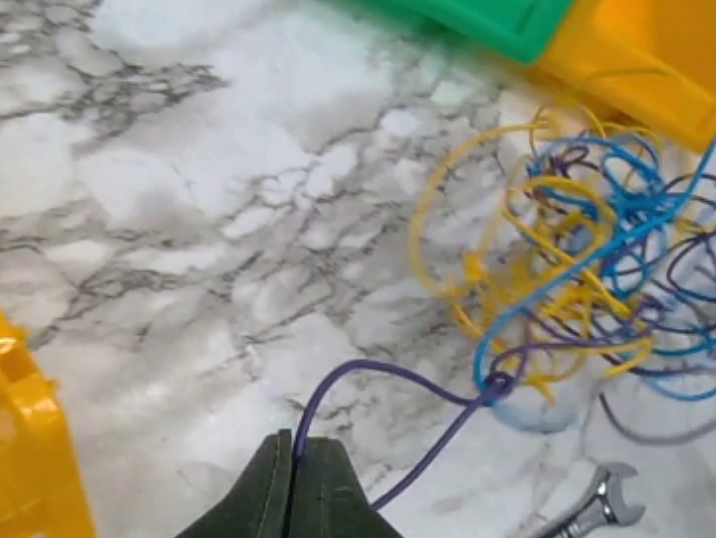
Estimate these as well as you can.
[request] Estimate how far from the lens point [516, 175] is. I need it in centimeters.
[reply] Roughly 39.0 cm
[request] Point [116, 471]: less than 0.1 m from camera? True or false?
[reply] False
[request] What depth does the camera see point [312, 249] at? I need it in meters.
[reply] Roughly 0.319 m
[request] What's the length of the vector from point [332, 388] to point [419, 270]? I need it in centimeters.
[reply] Roughly 7.0 cm
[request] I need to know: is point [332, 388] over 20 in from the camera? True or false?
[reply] False
